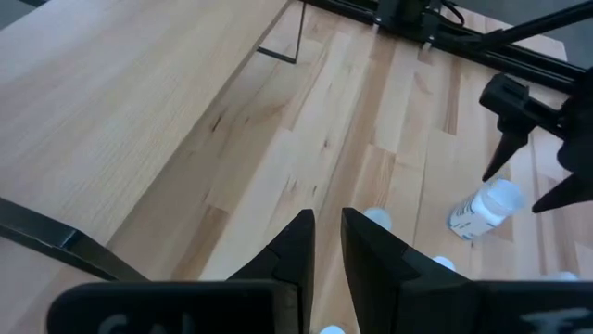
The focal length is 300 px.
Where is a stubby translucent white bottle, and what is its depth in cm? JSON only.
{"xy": [483, 211], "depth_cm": 34.0}
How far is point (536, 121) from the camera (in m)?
0.269
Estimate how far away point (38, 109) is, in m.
0.226
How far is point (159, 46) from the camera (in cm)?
27.8
